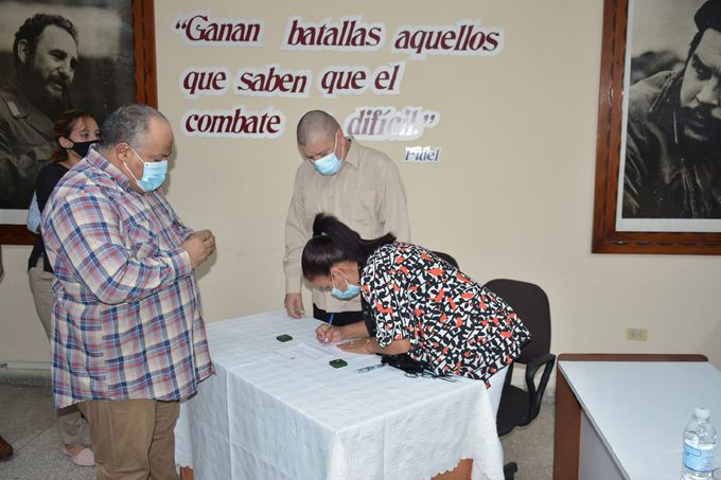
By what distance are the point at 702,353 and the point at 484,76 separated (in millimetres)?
2064

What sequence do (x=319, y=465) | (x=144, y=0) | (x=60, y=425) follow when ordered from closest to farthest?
1. (x=319, y=465)
2. (x=60, y=425)
3. (x=144, y=0)

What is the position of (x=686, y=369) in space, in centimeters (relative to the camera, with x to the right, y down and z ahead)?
(123, 49, 231)

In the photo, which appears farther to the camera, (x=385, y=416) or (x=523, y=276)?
(x=523, y=276)

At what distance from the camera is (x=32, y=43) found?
3635 millimetres

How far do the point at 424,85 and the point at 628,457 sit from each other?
2.39 meters

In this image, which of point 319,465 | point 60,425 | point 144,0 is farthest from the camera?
point 144,0

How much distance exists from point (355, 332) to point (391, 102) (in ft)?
5.45

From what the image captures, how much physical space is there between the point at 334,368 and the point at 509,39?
7.39 feet

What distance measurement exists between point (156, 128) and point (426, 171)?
2029 mm

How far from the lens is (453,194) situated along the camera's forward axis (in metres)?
3.59

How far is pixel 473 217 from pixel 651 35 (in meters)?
1.37

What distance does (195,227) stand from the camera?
12.4ft

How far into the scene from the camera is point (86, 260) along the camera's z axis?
65.2 inches

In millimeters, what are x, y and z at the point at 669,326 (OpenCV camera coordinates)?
(1820, 512, 3600)

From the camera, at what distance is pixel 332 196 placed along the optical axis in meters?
2.76

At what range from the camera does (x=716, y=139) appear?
3375mm

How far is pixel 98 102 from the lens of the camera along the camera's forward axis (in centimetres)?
365

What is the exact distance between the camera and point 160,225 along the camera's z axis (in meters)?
1.92

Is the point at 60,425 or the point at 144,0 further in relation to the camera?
the point at 144,0

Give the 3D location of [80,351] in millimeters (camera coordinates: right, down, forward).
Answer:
(-829, 329, 1806)

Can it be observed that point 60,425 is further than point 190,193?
No

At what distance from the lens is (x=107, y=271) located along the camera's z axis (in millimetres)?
1653
